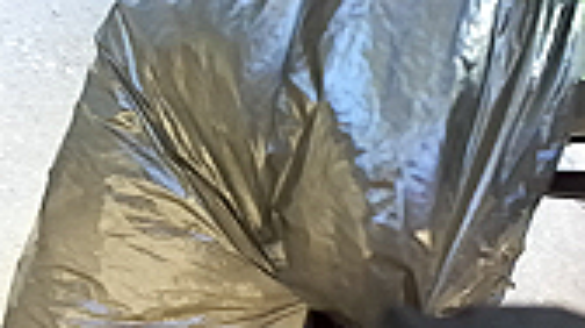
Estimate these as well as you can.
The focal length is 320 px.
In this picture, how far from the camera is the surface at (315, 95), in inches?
That's 5.0 inches.
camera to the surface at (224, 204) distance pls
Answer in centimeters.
13.5 centimeters, roughly.
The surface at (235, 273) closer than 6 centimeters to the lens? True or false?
false
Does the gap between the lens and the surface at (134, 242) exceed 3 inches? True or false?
true
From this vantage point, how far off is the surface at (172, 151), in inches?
The camera is 5.5 inches from the surface at (172, 151).
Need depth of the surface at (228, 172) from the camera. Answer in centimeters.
The camera is 13.6 centimeters from the surface at (228, 172).
